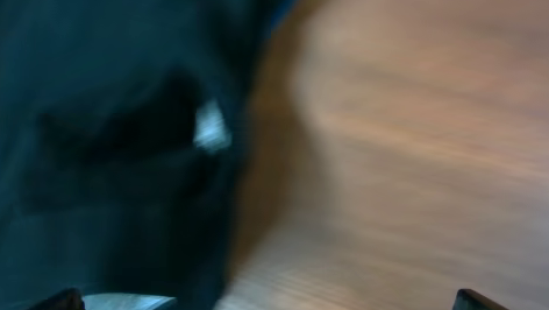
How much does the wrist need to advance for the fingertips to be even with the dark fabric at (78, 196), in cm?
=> Approx. 17.2 cm.
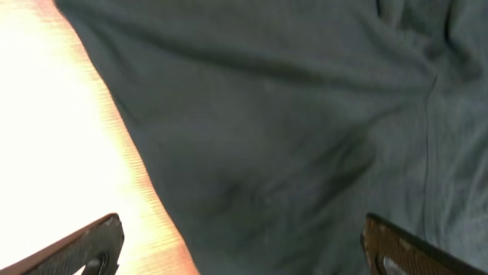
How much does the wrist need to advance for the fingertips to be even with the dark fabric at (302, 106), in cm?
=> Approx. 15.8 cm.
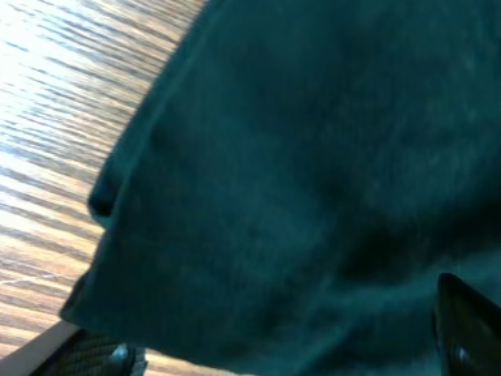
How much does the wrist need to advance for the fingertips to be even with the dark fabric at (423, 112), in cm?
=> Approx. 1.8 cm.
